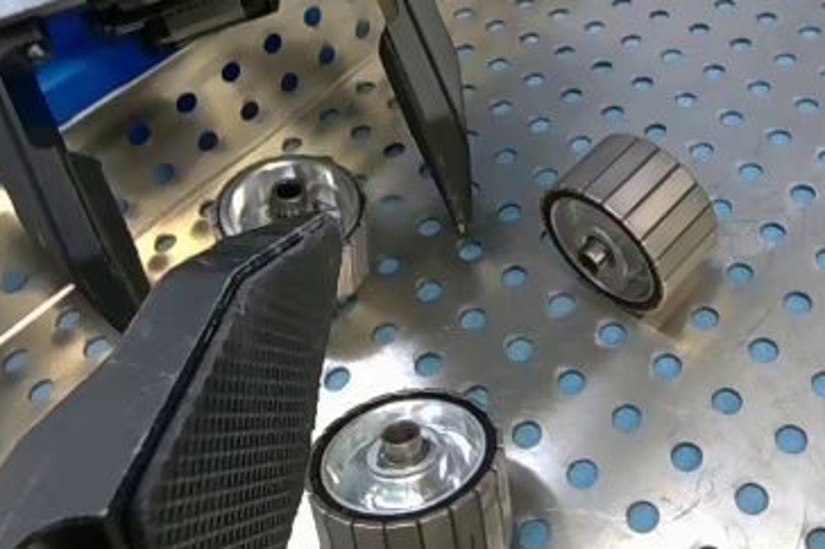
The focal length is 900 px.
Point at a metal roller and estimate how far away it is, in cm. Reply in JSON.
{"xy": [409, 473], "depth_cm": 15.6}
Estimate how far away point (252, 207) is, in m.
0.220
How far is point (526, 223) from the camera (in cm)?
23.5
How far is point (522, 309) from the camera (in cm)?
21.6
